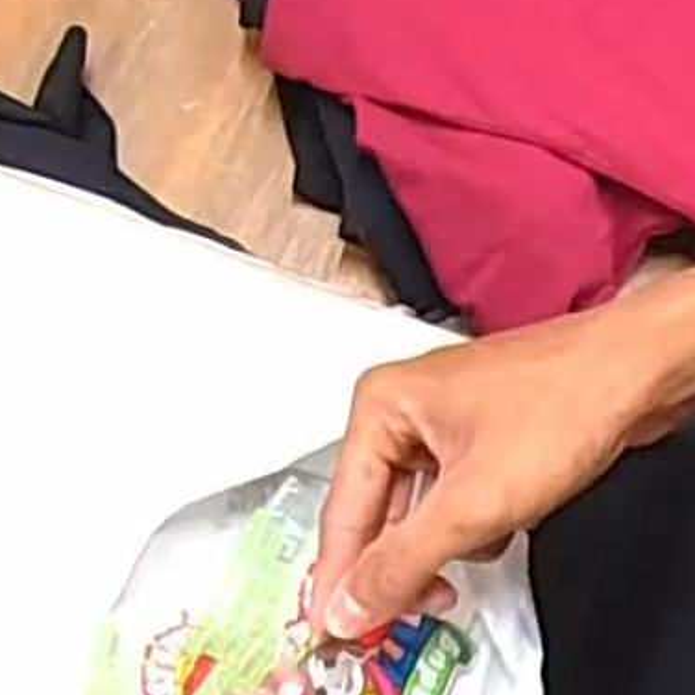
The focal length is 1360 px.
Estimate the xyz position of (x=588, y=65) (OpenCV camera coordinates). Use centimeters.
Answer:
(12.6, -14.7, 71.5)

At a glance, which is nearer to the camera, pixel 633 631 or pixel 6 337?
pixel 6 337

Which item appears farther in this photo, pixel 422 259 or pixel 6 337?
pixel 422 259

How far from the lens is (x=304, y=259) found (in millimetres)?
772

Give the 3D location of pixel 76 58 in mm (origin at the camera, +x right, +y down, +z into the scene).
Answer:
(-153, -163, 775)

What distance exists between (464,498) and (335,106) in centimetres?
38.1

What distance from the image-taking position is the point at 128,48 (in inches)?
32.18

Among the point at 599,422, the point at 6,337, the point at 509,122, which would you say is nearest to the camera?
the point at 599,422

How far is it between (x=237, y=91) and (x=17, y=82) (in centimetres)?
12.7

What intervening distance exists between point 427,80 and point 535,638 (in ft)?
1.034

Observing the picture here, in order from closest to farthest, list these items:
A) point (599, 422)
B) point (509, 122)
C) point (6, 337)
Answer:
point (599, 422) < point (6, 337) < point (509, 122)

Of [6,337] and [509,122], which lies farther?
[509,122]

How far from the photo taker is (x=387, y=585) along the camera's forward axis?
0.426 m

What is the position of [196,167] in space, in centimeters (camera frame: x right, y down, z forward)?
(-8.7, -10.4, 79.4)

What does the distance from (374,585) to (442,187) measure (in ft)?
1.029

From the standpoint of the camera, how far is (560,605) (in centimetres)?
70.0

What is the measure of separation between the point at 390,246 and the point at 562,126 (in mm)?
110

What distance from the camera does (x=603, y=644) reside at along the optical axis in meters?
0.698

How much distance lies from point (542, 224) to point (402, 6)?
0.133m

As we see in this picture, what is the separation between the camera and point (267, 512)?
0.529 metres

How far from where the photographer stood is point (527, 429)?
412mm

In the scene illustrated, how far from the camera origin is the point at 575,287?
703mm

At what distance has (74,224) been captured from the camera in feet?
2.003
